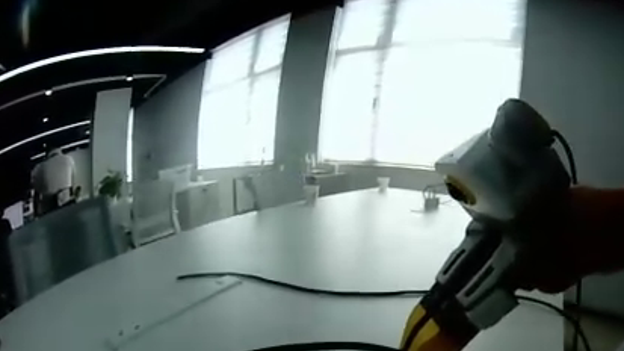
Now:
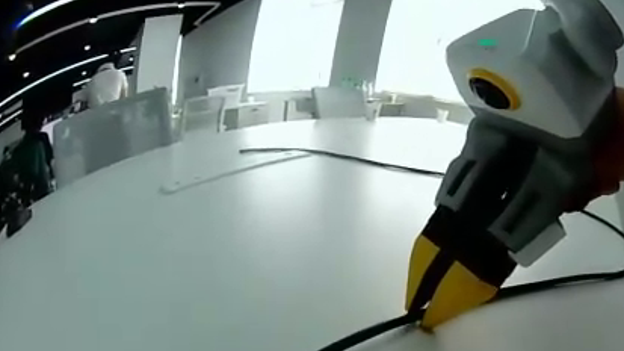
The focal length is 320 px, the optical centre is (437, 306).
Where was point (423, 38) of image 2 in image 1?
[359, 101]
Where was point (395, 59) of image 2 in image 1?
[334, 126]
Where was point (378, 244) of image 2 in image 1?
out of view
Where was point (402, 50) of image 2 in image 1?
[340, 117]
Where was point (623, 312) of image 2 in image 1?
out of view
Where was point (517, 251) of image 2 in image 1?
moved
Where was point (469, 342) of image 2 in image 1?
out of view
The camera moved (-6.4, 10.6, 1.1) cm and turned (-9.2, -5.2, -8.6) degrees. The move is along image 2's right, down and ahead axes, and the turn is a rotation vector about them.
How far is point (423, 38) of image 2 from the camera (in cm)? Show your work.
In image 1: (359, 101)
Lens distortion: too large to triangulate
Depth ≈ 219.4 cm
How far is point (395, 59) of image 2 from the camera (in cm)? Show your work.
In image 1: (334, 126)
Lens distortion: too large to triangulate
Depth ≈ 241.1 cm
